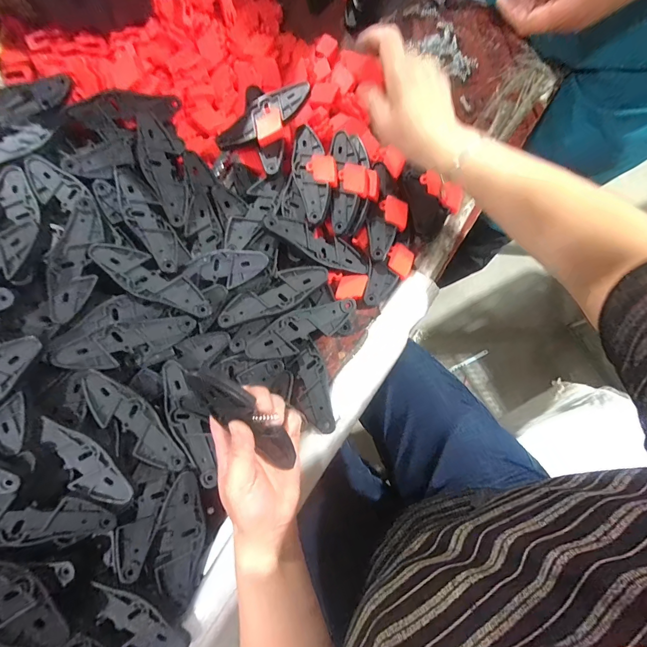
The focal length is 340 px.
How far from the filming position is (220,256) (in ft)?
1.211

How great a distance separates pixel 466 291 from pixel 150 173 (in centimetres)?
95.3

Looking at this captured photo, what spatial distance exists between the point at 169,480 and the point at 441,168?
411 mm

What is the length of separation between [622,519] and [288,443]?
0.224 m

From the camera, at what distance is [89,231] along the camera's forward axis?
34.0 cm

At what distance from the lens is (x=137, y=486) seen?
0.333m

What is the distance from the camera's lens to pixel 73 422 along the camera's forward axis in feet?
1.072

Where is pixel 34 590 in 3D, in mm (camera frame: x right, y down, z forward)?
(-234, 216, 279)

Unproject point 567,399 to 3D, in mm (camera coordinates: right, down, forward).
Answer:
(468, 146, 659)

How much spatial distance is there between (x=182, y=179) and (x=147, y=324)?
6.97 inches

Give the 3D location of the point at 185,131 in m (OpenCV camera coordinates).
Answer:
(-0.174, -0.242, 0.434)

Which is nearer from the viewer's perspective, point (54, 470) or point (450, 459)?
point (54, 470)

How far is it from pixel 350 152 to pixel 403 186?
7.5 centimetres

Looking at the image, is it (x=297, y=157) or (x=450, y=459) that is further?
(x=450, y=459)

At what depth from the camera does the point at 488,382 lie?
3.487 feet

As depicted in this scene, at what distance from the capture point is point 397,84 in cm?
32.3

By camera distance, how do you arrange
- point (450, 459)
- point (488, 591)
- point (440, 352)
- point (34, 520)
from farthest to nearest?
1. point (440, 352)
2. point (450, 459)
3. point (34, 520)
4. point (488, 591)

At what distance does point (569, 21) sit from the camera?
32.6 centimetres

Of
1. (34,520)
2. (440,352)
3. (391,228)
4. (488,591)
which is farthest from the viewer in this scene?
(440,352)

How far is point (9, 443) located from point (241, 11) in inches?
23.04

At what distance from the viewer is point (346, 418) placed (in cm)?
37.0

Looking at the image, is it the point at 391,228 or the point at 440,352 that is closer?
the point at 391,228

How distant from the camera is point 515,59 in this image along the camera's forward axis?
48.0 centimetres
